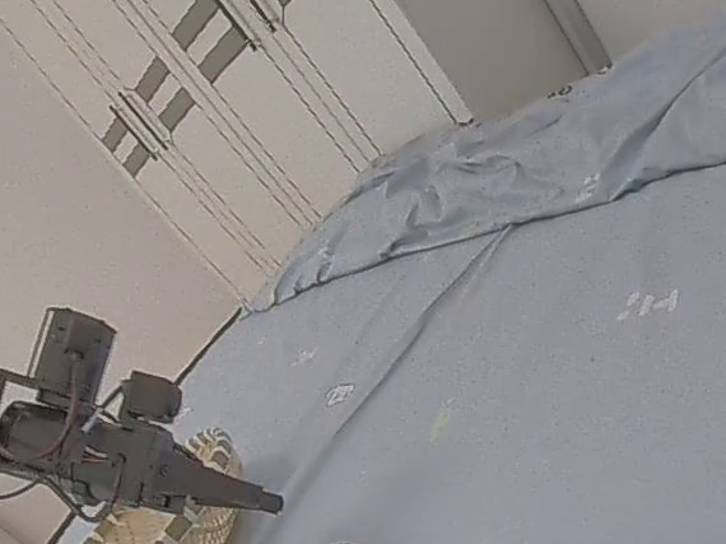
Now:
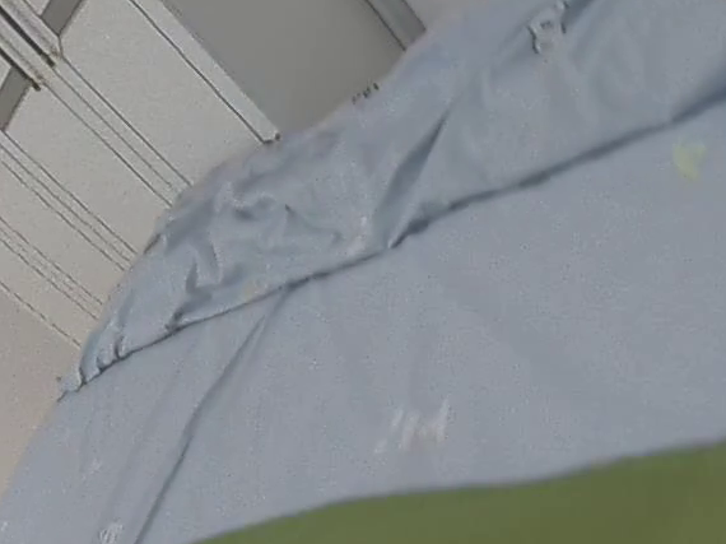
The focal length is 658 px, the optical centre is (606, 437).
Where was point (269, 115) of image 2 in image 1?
[465, 101]
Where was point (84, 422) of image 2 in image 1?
[284, 329]
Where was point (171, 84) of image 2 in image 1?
[380, 62]
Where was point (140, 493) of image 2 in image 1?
[373, 363]
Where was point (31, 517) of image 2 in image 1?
[227, 398]
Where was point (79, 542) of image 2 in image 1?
[300, 403]
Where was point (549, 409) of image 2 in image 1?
out of view
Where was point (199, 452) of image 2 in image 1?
[437, 332]
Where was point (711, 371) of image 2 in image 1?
out of view
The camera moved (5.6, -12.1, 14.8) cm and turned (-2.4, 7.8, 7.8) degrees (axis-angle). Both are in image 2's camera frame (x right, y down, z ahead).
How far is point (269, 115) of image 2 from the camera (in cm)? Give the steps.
Match in image 1: (465, 101)
Lens distortion: too large to triangulate
Estimated depth ~ 110.2 cm
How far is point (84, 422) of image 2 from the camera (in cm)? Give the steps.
Match in image 1: (284, 329)
Lens distortion: too large to triangulate
Estimated depth ~ 82.3 cm
